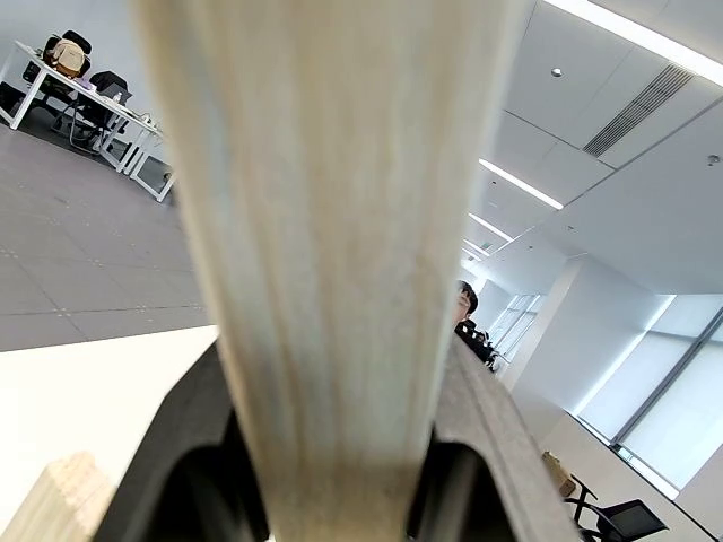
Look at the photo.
Operator: What depth would a depth sensor at the camera report for pixel x=341, y=451?
Robot: 5.8 cm.
Operator: How far does the camera sit from pixel x=357, y=198?
Robot: 4.9 cm.
Operator: Tell me the distance from the viewpoint to pixel x=289, y=320.
Robot: 5.3 cm.
Operator: How far is pixel x=341, y=451 to pixel x=228, y=383?
Robot: 2.3 cm.
Operator: What distance separates pixel x=228, y=383 from the camera?
Robot: 6.2 cm.
Operator: Tell me the distance between the camera and pixel x=310, y=220.
Robot: 5.0 cm.
